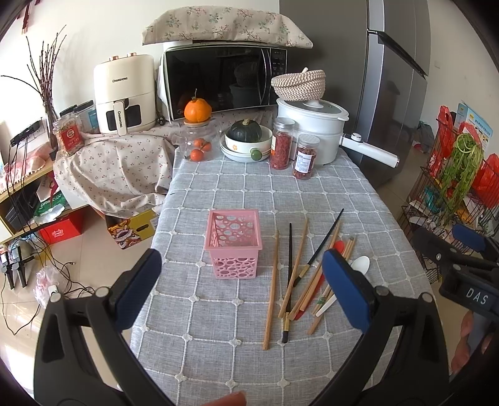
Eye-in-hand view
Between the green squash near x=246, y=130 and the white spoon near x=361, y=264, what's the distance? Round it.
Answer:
Somewhere around 46 centimeters.
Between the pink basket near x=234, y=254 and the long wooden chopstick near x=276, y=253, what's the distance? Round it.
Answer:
Somewhere around 12 centimeters.
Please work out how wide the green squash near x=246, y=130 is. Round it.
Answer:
About 10 centimeters across.
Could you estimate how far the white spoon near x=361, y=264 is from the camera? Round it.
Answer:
Depth: 30 centimeters.
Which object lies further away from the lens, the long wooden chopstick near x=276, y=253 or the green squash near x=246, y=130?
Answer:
The green squash.
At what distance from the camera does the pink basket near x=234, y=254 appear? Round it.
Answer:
Approximately 26 centimeters.
